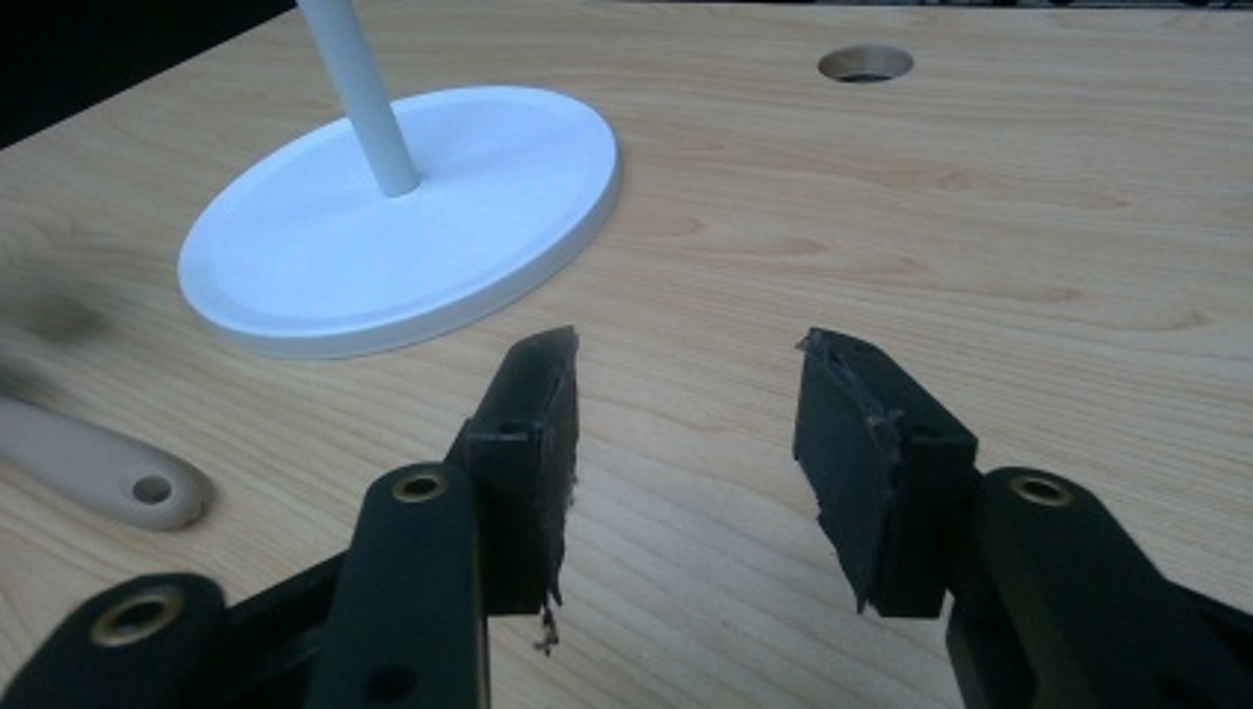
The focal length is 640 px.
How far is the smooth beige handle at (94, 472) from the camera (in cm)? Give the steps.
True span ≈ 2.3 cm
Opposite edges: (83, 503), (110, 431)
Span in the image = √((110 − 83)² + (503 − 431)²) = 77 px
Distance = focal length × true span / span in the image = 640 × 2.3 / 77 = 19.1 cm
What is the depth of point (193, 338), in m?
0.267
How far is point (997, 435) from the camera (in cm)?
17.8
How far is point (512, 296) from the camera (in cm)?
24.8
